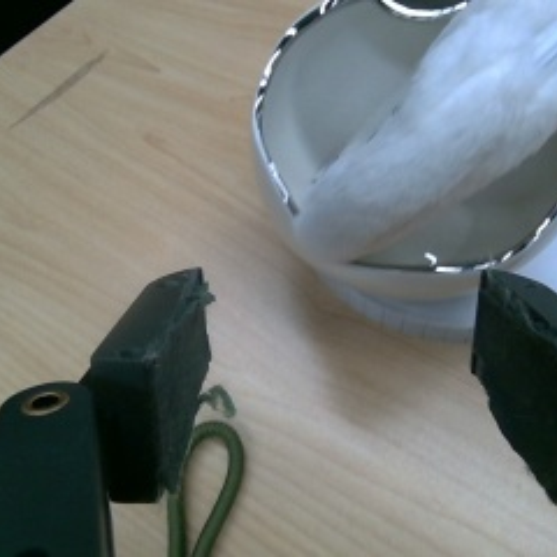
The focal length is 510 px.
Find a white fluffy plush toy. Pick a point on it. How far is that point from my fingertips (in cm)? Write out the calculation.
Where the fingertips would meet: pixel (340, 316), depth ≈ 11.2 cm
White fluffy plush toy: pixel (518, 52), depth ≈ 12.9 cm
Ahead = object depth − fingertip depth = 12.9 − 11.2 = 1.7 cm
Right of the fingertips ≈ 4.8 cm
Down from the fingertips ≈ -6.7 cm
Total distance = √(ahead² + right² + down²) = √(1.7² + 4.8² + (-6.7)²) = 8.4 cm
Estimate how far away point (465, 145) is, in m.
0.126
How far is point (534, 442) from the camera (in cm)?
8.1
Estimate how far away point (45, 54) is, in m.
0.377
